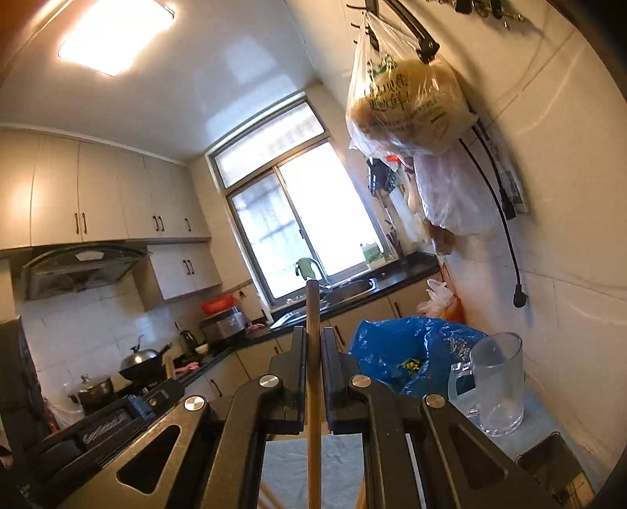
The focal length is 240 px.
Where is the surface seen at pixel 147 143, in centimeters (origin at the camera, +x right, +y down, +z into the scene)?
(-136.0, -107.0, 148.4)

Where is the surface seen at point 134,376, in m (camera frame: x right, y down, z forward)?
(-0.994, 0.605, 1.005)

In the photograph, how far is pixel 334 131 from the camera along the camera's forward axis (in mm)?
1786

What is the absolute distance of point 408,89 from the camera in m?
0.29

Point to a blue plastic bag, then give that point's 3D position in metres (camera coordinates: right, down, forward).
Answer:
(395, 349), at (0.258, 0.233, 0.655)

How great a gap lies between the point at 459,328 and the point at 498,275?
186 millimetres

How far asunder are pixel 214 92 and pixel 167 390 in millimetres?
2012

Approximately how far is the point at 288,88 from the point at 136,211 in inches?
64.55

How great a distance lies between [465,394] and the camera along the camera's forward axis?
0.34 m

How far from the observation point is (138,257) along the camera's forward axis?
3.883 feet

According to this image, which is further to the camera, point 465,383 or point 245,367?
point 245,367

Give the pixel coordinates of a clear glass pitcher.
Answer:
(499, 384)

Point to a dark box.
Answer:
(556, 466)

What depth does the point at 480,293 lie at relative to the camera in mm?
684

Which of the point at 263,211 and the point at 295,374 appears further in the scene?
the point at 263,211

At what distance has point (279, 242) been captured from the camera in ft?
7.03

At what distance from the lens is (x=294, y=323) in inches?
57.23

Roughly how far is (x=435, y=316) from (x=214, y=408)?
1109 millimetres

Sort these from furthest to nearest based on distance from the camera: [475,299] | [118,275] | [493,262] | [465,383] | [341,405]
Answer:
[118,275]
[475,299]
[493,262]
[465,383]
[341,405]

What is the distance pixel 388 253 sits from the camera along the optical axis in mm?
1805
